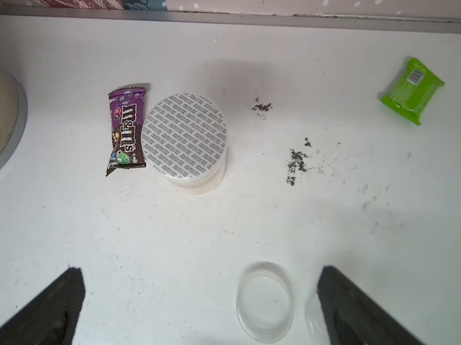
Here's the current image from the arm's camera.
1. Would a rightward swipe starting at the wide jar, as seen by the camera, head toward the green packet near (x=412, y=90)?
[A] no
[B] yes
B
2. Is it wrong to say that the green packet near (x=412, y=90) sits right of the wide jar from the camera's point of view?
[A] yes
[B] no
B
